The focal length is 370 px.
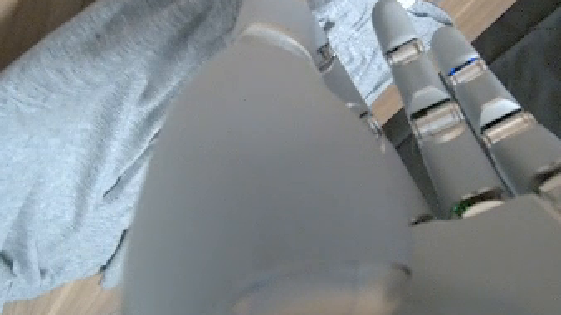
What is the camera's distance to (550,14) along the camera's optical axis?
0.522 meters

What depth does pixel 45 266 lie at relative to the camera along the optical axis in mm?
336

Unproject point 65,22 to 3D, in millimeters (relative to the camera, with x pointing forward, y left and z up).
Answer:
(177, 100, 58)

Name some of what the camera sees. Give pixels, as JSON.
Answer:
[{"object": "shorts", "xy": [107, 138]}]

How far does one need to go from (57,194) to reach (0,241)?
0.039 m

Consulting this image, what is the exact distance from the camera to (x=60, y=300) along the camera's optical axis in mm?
513

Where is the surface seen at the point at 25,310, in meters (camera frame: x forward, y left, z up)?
(0.473, 0.302, -0.167)

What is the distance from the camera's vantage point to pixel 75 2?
0.571 ft

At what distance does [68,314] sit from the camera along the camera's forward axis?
584 mm

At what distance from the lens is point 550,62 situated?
1.732 feet

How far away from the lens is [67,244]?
32.5 cm

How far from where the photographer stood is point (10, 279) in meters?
0.317
